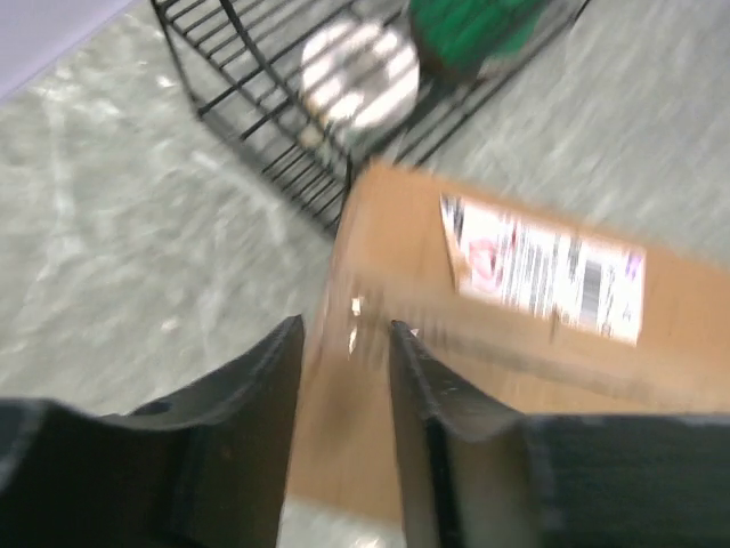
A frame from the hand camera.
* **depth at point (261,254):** 16.8in
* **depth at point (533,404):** 9.0in
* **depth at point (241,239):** 16.8in
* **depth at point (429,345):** 9.0in
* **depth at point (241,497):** 3.0in
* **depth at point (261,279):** 16.5in
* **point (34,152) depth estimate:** 16.6in
